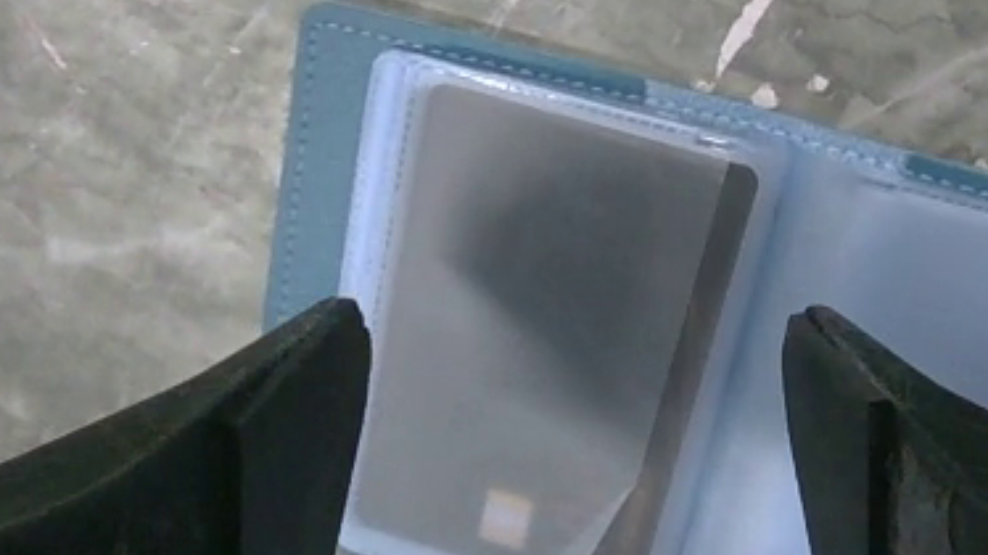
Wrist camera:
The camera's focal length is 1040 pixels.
Gripper aimed at the card holder at (579, 247), within 3 cm?
Yep

distance from camera to the card holder at (579, 247)?
17.7 cm

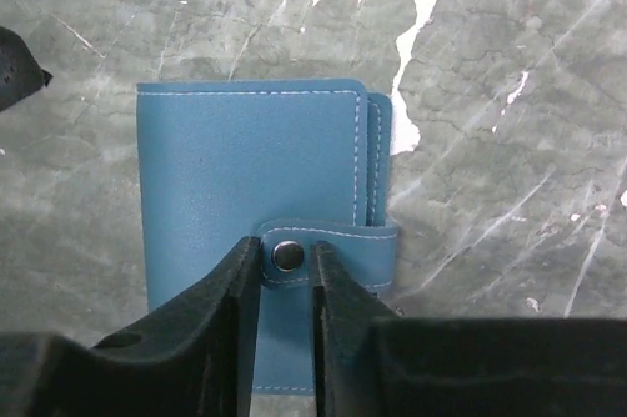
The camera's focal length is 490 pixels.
distance from camera to the card holder at (280, 161)?
14.8 cm

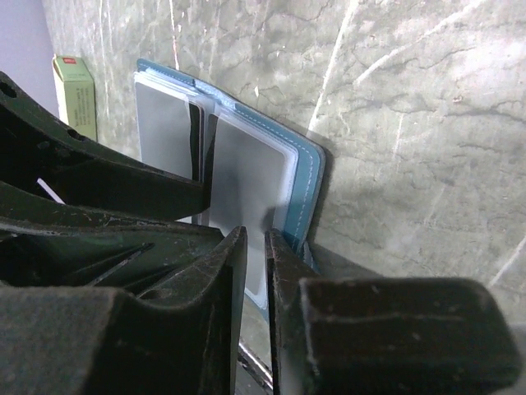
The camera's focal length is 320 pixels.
distance from camera to the small box at (74, 81)?
36.8 cm

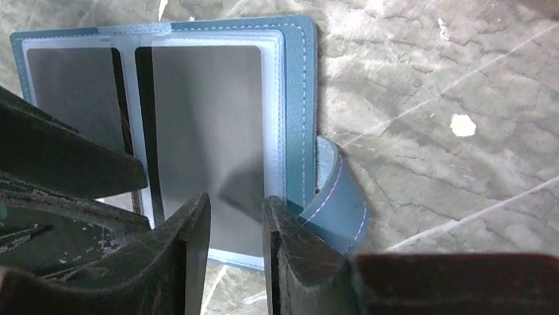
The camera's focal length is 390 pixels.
distance from camera to the card holder at (209, 100)?
15.1 cm

